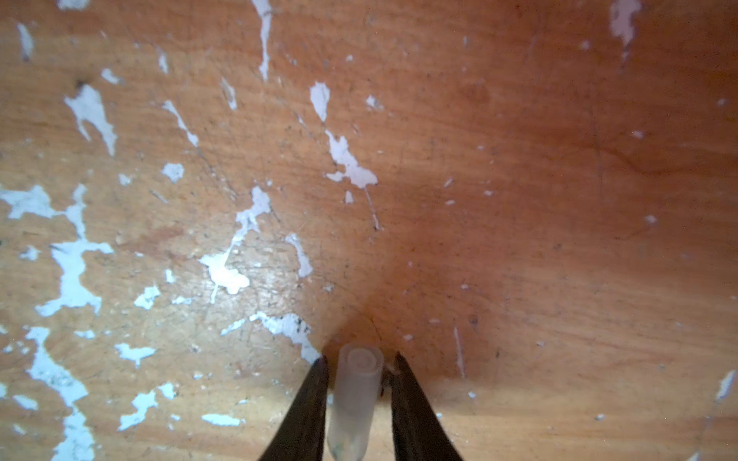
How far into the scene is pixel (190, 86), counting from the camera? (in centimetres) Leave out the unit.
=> 7.8
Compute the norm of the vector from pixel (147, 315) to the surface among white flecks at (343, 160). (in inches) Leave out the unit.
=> 3.4
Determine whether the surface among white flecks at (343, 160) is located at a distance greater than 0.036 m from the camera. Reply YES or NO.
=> YES
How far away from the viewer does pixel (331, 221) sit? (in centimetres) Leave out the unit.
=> 8.6
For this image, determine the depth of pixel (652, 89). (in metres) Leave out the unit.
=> 0.078
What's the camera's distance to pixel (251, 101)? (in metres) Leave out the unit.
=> 0.078
